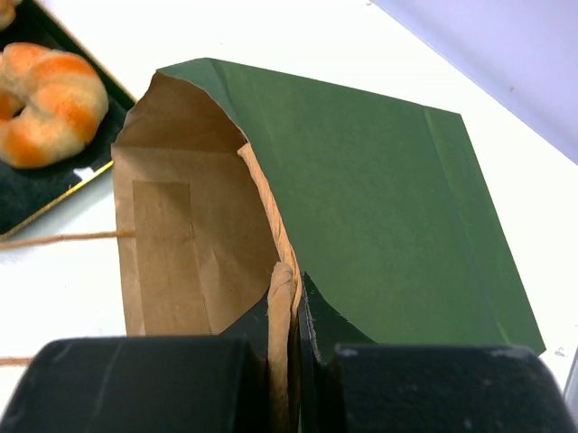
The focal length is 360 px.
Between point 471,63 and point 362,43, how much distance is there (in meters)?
0.164

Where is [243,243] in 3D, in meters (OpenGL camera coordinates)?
(-0.042, -0.016, -0.280)

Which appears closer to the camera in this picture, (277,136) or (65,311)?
(277,136)

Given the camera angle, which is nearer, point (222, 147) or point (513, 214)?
point (222, 147)

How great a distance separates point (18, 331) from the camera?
0.920 feet

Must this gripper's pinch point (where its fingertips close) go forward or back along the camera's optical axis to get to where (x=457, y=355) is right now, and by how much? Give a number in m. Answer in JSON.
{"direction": "back", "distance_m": 0.117}

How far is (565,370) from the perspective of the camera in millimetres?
384

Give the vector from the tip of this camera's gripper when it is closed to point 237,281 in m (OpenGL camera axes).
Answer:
(-0.043, -0.028, -0.123)

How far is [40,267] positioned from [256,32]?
34.1 centimetres

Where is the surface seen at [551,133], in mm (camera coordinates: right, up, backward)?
(362, 125, -498)

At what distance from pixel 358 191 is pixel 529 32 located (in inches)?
15.68

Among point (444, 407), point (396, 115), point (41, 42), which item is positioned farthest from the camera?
point (41, 42)

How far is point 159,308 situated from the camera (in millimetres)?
239

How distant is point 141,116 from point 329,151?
11.4 centimetres

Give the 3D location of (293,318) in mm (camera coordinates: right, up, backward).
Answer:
(-1, -25, -91)

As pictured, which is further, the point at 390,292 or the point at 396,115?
the point at 396,115

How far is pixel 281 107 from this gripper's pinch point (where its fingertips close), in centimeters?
9.2

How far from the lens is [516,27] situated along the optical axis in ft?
1.420

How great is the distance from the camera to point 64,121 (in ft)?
0.966

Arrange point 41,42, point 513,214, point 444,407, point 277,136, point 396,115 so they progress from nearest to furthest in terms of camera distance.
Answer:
point 444,407 → point 277,136 → point 396,115 → point 41,42 → point 513,214

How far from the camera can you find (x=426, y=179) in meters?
0.246

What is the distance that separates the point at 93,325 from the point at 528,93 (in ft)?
1.921

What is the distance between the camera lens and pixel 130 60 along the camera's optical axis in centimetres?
37.2

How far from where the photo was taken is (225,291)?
26.5 cm

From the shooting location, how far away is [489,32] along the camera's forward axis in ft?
1.494

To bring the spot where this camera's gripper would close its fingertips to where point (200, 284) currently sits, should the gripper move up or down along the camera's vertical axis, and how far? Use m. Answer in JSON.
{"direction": "down", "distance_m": 0.028}

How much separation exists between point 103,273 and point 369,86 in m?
0.362
